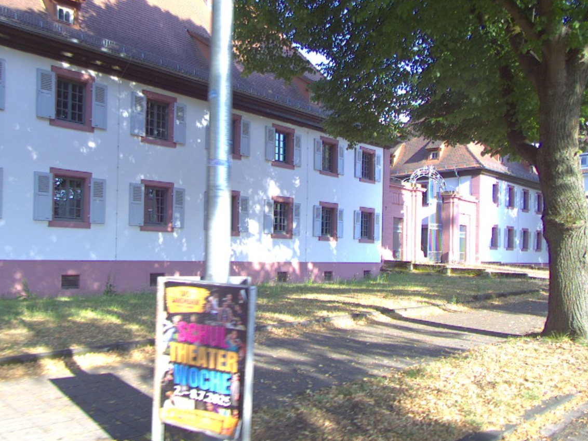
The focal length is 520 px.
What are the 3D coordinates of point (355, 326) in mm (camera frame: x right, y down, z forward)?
(1052, 1788, 9231)

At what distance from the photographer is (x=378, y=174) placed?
2770cm

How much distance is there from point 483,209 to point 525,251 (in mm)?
8219

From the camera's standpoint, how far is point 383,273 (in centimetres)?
2310

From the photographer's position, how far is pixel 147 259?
16.8 metres

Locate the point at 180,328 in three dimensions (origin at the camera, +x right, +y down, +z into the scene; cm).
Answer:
(-166, 151, 732)

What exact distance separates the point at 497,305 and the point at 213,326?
857 cm

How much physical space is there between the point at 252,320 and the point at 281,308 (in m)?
1.77

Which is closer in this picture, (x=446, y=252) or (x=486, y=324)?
(x=486, y=324)

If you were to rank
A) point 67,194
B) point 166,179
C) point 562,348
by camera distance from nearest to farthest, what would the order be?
point 562,348 → point 67,194 → point 166,179

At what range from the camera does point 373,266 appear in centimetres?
2718

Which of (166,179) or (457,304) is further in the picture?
(166,179)

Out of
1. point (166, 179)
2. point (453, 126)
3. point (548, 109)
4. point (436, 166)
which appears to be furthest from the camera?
point (436, 166)

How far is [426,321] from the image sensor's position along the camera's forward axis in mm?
10237

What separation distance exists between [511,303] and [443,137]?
7.66m

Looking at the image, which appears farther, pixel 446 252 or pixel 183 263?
pixel 446 252

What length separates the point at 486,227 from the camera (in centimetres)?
3789

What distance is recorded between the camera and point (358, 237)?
86.1ft

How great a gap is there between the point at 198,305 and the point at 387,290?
23.1 ft

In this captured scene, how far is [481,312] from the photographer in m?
12.0

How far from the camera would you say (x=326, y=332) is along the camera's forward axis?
8.45m

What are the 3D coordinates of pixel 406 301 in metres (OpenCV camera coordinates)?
(2.56, 1.80, 12.43)

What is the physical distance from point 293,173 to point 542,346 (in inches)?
620
